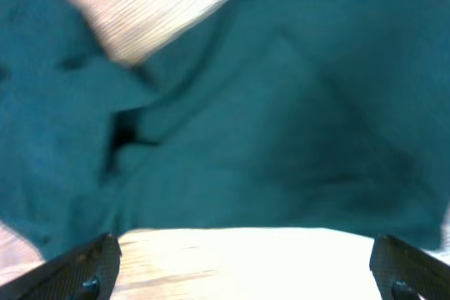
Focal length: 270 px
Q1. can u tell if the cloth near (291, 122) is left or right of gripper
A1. right

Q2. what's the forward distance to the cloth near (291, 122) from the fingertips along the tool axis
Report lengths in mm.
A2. 178 mm

